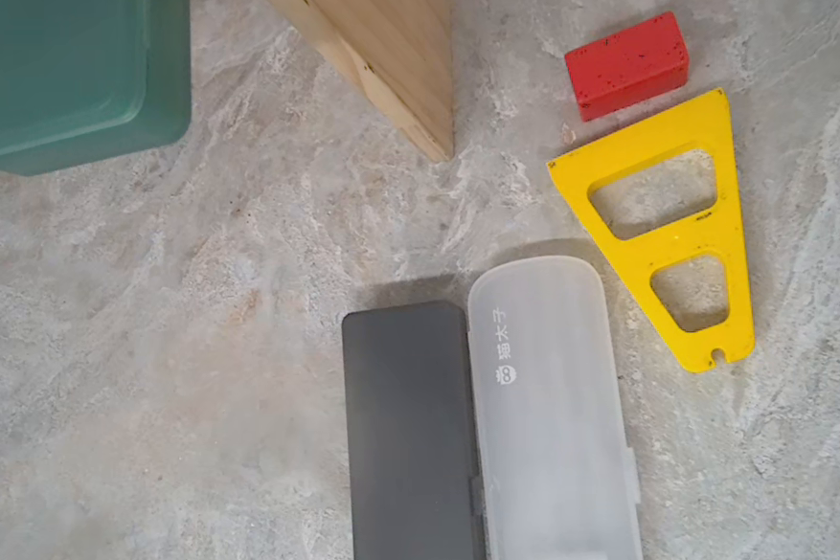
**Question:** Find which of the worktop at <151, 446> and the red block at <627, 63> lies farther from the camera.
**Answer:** The farther one is the worktop.

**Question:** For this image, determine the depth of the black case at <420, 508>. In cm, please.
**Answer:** Around 34.3 cm.

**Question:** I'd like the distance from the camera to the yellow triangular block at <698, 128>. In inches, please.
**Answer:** Estimated at 13.2 in.

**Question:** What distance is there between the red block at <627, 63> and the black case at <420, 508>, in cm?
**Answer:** Approximately 24.5 cm.

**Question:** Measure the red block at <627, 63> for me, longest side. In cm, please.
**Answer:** I make the red block at <627, 63> about 6.0 cm.

